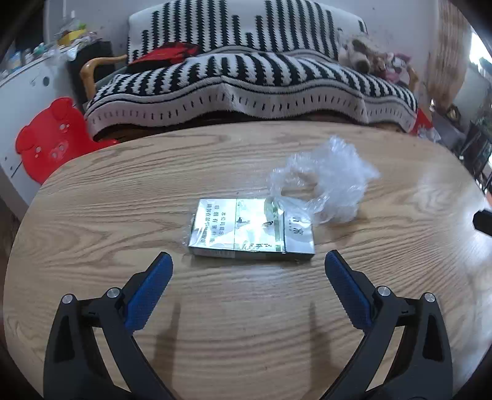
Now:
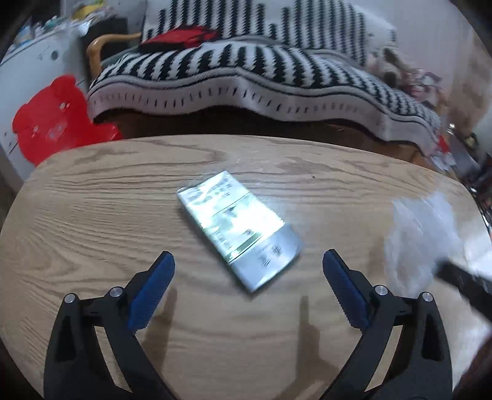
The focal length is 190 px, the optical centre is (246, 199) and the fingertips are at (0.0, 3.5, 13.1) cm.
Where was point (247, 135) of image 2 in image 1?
[241, 122]
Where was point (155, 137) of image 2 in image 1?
[162, 133]
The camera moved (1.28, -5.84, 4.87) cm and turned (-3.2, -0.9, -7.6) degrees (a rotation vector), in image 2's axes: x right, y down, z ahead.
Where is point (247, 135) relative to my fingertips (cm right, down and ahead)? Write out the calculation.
In image 1: (241, 122)
Lens distortion: too large to triangulate
Depth ≈ 24.6 cm
Right of the camera ≈ 0.2 cm
Down from the camera ≈ -8.6 cm
Offset = (right, down, depth) - fingertips = (0.2, -8.6, 24.6) - (0.0, 3.5, 13.1) = (0.2, -12.1, 11.5) cm
Would the fingertips close on that exact spot? no
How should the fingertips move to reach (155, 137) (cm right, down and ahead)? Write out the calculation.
In image 1: (162, 133)
Lens distortion: too large to triangulate
Depth ≈ 23.7 cm
Right of the camera ≈ -13.0 cm
Down from the camera ≈ -8.8 cm
Offset = (right, down, depth) - fingertips = (-13.0, -8.8, 23.7) - (0.0, 3.5, 13.1) = (-13.0, -12.3, 10.6) cm
Would the fingertips close on that exact spot? no
